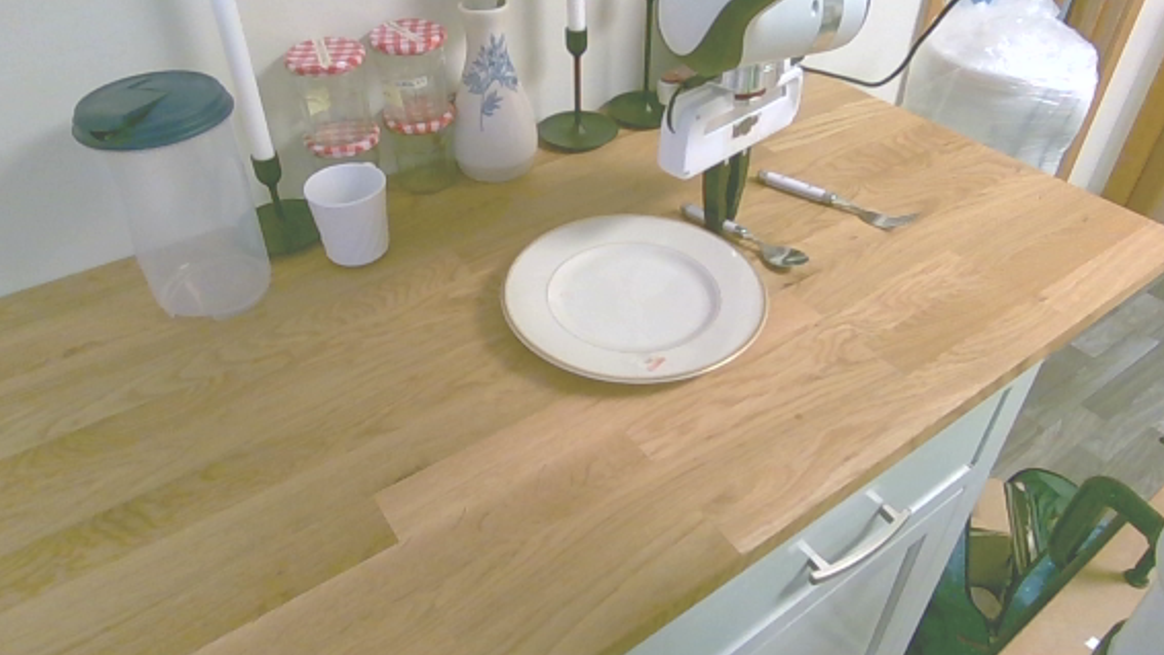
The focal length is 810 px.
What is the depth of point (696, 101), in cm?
76.2
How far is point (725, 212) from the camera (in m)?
0.88
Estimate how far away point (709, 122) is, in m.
0.78
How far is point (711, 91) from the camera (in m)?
0.78
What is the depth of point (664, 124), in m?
0.78
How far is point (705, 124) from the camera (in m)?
0.78
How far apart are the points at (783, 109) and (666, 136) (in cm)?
16.8
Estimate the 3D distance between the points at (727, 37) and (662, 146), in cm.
18.0
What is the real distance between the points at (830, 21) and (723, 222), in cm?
27.9
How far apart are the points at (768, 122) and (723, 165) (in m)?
0.07
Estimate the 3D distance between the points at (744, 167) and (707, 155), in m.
0.09
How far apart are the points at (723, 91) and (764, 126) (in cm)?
9.2
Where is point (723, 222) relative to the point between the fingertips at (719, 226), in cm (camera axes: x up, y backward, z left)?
0.4, 2.0, -0.1
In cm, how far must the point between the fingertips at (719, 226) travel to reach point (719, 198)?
4.9
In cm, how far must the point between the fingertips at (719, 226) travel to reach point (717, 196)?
5.0
